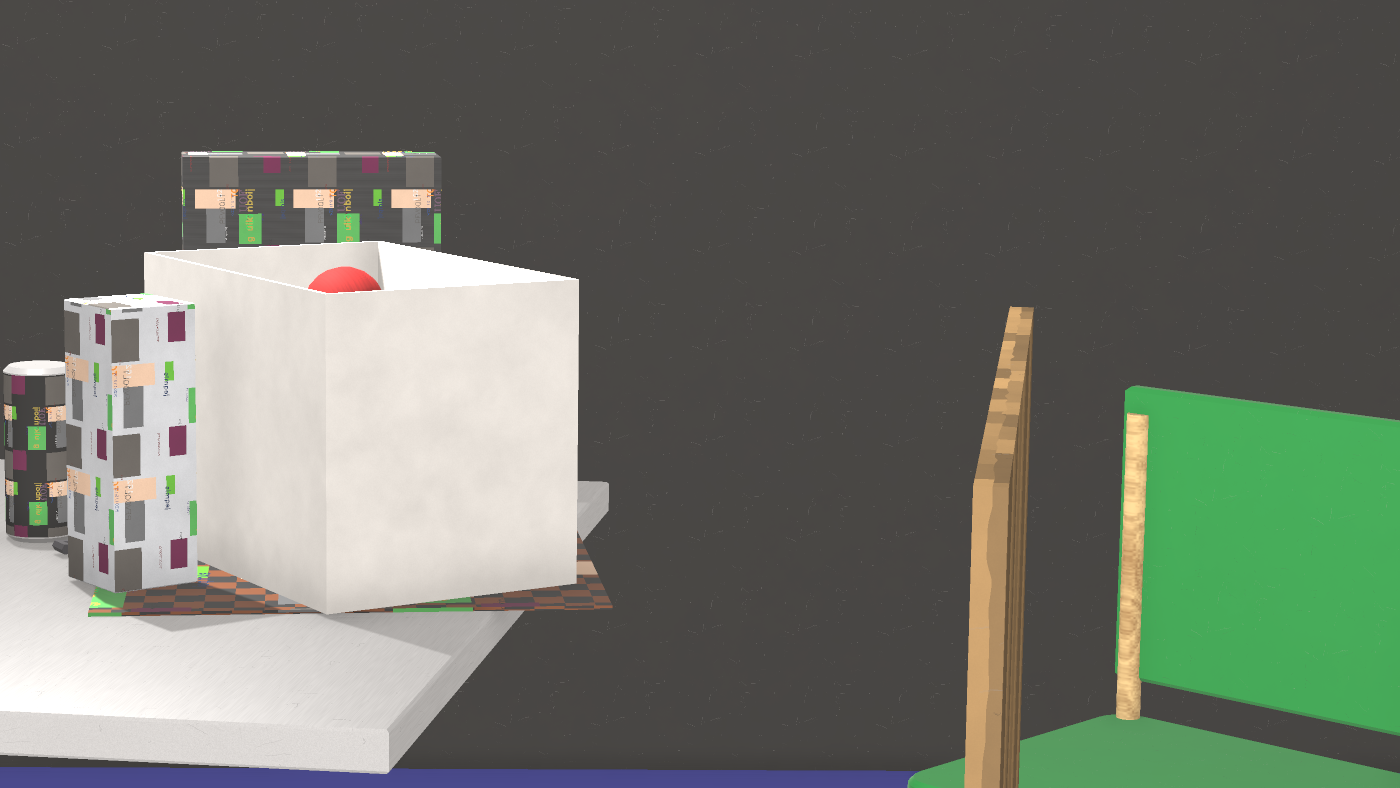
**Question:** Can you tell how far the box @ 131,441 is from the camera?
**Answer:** The box @ 131,441 sits about 2.11 meters away.

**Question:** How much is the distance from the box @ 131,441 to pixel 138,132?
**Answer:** Around 2.76 meters.

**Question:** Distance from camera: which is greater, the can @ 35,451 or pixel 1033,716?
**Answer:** The farther one is pixel 1033,716.

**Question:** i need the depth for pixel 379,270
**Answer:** That's 2.38 meters.

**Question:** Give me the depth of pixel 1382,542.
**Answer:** Roughly 3.28 meters from the viewpoint.

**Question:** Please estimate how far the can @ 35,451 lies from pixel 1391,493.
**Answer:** Around 1.60 meters.

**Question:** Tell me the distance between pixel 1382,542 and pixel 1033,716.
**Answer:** My estimate is 1.75 meters.

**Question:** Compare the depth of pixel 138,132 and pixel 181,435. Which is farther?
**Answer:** That would be pixel 138,132.

